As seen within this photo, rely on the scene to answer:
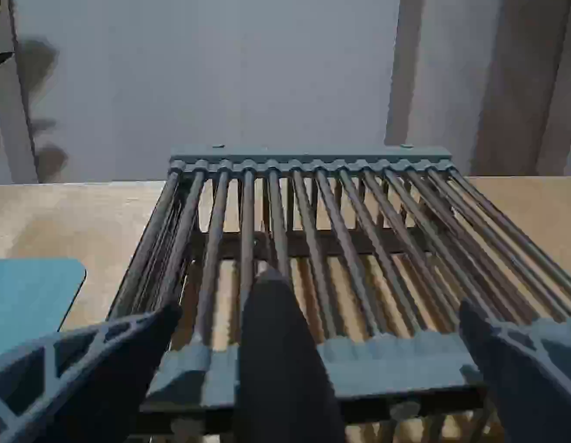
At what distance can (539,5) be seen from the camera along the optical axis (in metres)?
1.468

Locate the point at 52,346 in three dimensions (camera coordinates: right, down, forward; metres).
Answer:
(-0.048, 0.026, 0.085)

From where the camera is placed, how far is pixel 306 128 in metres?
1.427

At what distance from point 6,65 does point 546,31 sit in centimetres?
202.1

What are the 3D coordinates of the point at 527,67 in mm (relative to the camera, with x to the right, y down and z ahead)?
(988, -628, 1582)

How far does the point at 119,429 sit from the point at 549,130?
6.593ft

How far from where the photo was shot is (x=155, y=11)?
139.0cm

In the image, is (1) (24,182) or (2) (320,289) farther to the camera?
(1) (24,182)

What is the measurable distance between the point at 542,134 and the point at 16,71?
2.112m

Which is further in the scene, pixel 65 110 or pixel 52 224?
pixel 65 110

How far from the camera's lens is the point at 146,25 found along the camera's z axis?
1.408 meters

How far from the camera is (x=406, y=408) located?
128mm

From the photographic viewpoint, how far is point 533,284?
18.1cm

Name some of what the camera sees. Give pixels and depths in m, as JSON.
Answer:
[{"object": "grey rack", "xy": [346, 250], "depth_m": 0.205}]

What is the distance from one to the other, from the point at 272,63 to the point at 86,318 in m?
1.186

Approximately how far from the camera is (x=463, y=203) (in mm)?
252

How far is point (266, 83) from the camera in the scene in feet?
4.420

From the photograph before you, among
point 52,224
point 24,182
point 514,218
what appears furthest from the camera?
point 24,182
